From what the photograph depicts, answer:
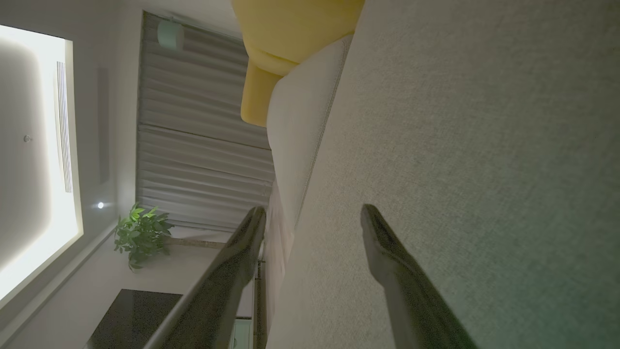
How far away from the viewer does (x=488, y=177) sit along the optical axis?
12.0cm

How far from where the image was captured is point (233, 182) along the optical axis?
150.51 inches

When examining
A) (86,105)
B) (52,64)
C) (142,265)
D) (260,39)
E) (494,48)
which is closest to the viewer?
(494,48)

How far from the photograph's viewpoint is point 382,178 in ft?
0.66

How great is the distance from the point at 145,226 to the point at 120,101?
1.69 meters

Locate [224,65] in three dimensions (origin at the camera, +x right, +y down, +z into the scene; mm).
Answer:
(-1163, -1739, 3197)

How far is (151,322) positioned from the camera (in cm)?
234.7

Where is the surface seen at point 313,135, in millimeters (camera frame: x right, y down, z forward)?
(8, -145, 599)

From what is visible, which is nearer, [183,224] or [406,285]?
[406,285]

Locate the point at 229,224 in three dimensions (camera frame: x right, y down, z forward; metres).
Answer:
(-1.366, 0.521, 4.060)

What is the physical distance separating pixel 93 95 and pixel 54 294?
7.373 feet

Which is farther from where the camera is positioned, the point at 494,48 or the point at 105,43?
the point at 105,43

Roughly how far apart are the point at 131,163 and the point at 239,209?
166.7cm

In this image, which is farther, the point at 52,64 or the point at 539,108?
the point at 52,64

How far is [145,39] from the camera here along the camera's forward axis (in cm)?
293.6

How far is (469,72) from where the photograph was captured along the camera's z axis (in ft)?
0.46

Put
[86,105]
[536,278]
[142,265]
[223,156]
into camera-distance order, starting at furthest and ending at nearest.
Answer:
[223,156] > [142,265] > [86,105] > [536,278]

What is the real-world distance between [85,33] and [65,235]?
2237 millimetres

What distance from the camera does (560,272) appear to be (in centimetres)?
9.2

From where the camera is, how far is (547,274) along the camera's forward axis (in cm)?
9.6

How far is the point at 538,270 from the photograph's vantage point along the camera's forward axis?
99 millimetres

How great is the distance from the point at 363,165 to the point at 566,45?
0.15 meters

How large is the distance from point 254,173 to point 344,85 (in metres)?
3.60
